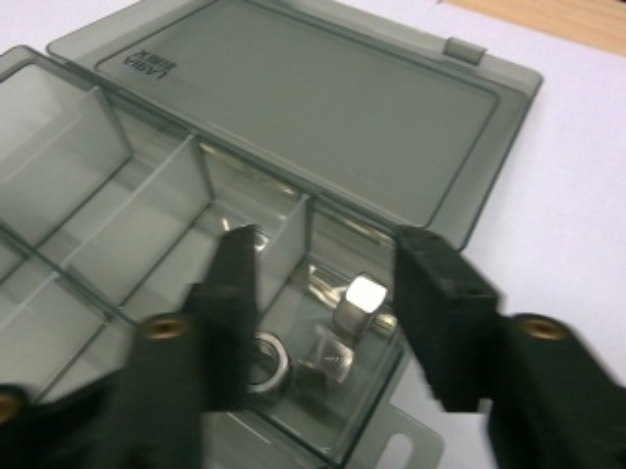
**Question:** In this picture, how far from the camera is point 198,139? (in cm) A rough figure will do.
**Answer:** Its depth is about 15 cm.

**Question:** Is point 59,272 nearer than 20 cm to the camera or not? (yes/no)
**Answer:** Yes.

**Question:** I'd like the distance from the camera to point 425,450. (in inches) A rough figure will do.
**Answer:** Roughly 4 in from the viewpoint.

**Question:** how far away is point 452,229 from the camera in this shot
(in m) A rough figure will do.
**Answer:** Somewhere near 0.17 m.

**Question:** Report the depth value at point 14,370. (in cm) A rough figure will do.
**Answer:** Point 14,370 sits about 12 cm away.

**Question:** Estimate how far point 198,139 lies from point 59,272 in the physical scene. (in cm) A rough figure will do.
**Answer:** About 6 cm, straight-line.

